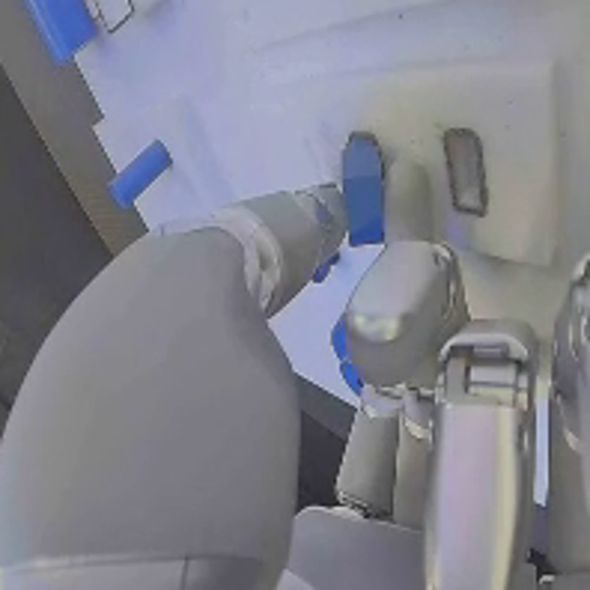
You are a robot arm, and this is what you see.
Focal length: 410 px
Q1. Range to the point at <278, 129>, in inches? Use a full sentence.
A1. Relative to the camera, the point at <278, 129> sits at a depth of 6.4 inches.

Q2. Distance of the small blue peg at <362, 189> from the lens, in inches? Use a full sentence.
A2. The small blue peg at <362, 189> is at a depth of 4.7 inches.

Q3. need distance the point at <230, 168> to the small blue peg at <362, 189>
I need it in inches. Use a full sentence.
A3. Measured in 3D, the distance from the point at <230, 168> to the small blue peg at <362, 189> is 4.4 inches.

Q4. Is the point at <78, 174> at a shallower depth than the point at <430, 40>? Answer yes or no.
A4. No

Q5. Does the point at <582, 22> appear deeper in the image than the point at <230, 168>? Answer yes or no.
A5. No

Q6. How far off is the point at <242, 144> from whoever took this picture, in inches? Use a full sentence.
A6. From where the picture was taken, the point at <242, 144> is about 7.5 inches away.

Q7. how far is the point at <278, 129> from the point at <242, 144> in real life
I need it in inches. Use a full sentence.
A7. Taking depth into account, the point at <242, 144> and the point at <278, 129> are 1.3 inches apart.

Q8. How far off is the point at <159, 183> from whoever took this picture, in inches? Use a full sentence.
A8. Along the camera's viewing axis, the point at <159, 183> is 10.6 inches out.

